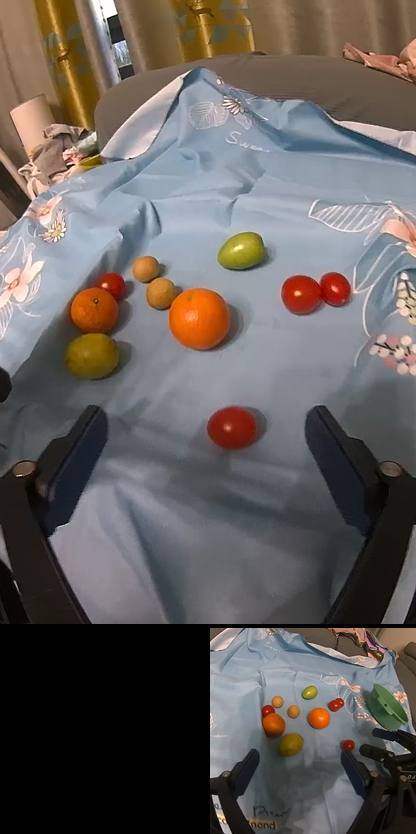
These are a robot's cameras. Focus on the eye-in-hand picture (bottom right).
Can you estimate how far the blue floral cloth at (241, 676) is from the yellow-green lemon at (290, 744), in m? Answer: about 0.209 meters
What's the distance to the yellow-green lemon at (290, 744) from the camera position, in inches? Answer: about 6.7 inches
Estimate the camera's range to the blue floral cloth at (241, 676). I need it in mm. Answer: about 242 millimeters
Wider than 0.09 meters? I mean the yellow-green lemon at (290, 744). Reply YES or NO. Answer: NO
